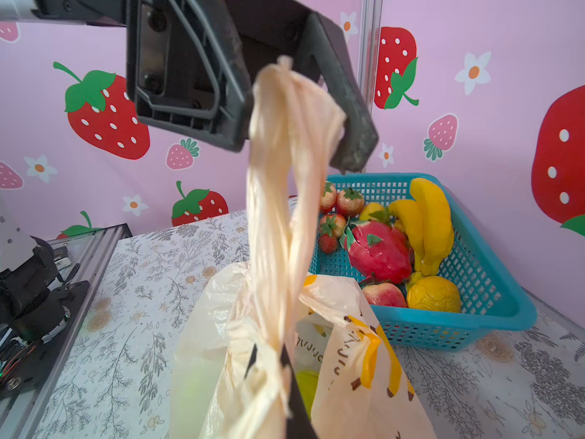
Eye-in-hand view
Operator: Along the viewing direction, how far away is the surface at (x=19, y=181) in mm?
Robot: 528
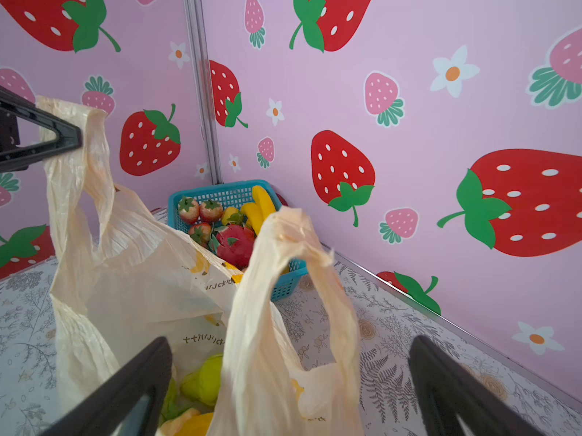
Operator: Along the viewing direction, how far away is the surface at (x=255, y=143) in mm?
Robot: 726
